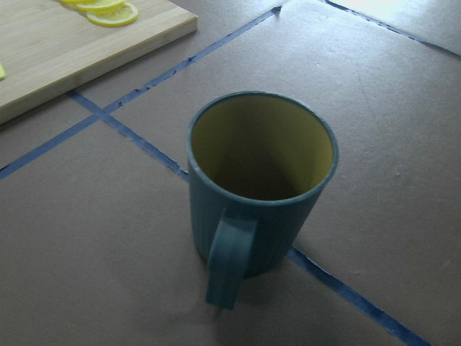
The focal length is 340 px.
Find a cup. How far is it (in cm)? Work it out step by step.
Position in the image: (263, 154)
Opposite edges: (199, 252), (291, 99)
Span in the image = √((291 − 199)² + (252 − 99)²) = 179 px
Real span ≈ 11.8 cm
Depth = focal length × real span ÷ span in the image = 340 × 11.8 ÷ 179 = 22.4 cm
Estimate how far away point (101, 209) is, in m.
0.254
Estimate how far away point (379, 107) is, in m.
0.362
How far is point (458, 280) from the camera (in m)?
0.242
